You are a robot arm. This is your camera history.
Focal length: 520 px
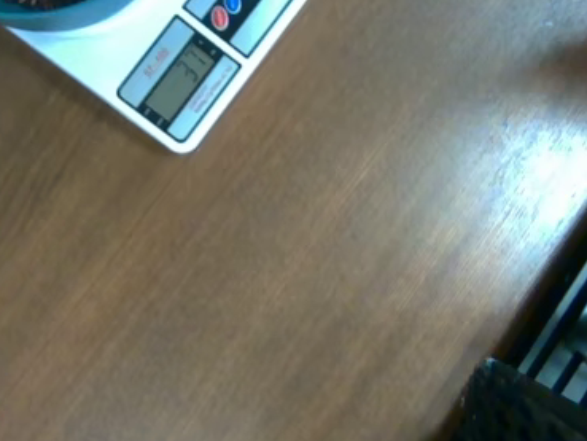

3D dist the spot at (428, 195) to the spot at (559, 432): 30.7 centimetres
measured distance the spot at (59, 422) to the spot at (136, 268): 11.3 centimetres
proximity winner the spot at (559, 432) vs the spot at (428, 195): the spot at (559, 432)
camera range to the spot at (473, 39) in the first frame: 38.8 centimetres
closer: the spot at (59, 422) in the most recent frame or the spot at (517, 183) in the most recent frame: the spot at (59, 422) in the most recent frame
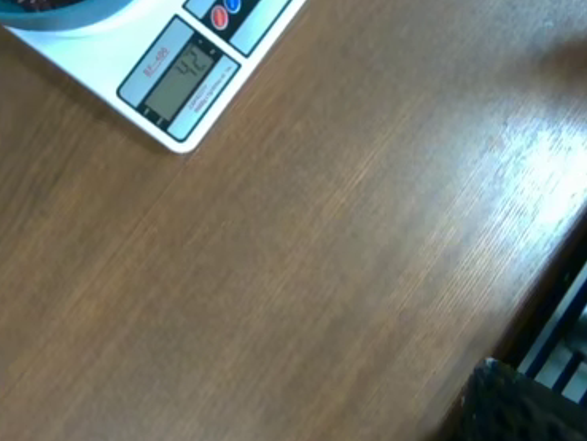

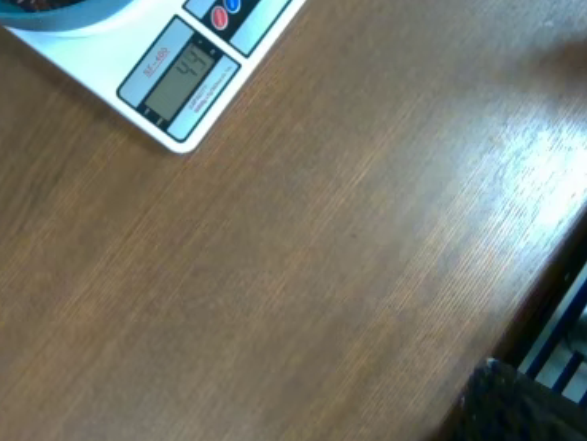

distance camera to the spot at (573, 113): 39.7 centimetres
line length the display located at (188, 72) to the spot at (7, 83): 12.8 centimetres
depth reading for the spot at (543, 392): 8.5 centimetres
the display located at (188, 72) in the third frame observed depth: 33.6 centimetres
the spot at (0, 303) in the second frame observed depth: 32.8 centimetres
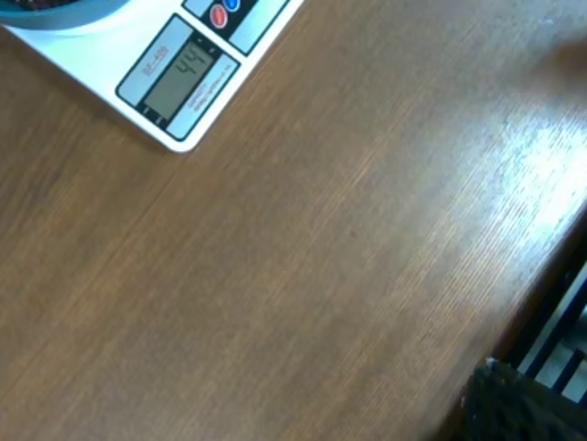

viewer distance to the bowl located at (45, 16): 24.6 centimetres
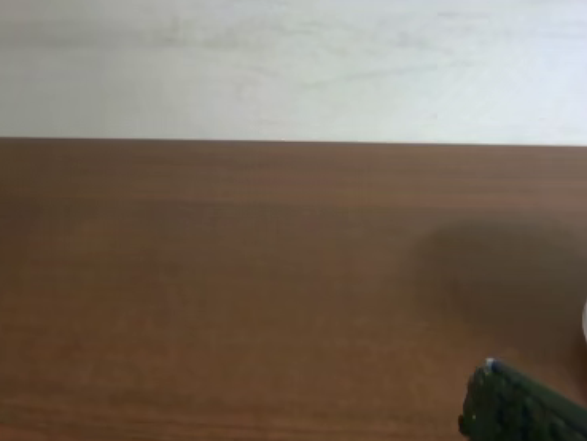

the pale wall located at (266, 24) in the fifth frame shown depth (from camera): 56.2 centimetres
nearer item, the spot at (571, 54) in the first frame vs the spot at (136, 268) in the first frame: the spot at (136, 268) in the first frame
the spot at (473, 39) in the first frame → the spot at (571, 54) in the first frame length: 7.5 centimetres
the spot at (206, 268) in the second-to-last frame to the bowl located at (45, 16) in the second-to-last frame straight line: 18.3 centimetres
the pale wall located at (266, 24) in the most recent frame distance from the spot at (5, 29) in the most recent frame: 31.1 centimetres
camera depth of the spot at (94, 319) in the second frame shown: 33.7 centimetres
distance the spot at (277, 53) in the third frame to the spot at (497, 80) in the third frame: 16.1 centimetres
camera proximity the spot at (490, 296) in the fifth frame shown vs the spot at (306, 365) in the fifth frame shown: the spot at (306, 365) in the fifth frame shown
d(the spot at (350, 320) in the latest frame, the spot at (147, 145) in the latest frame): 37.0 centimetres
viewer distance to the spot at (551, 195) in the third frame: 39.2 centimetres
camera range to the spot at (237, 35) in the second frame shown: 34.4 centimetres
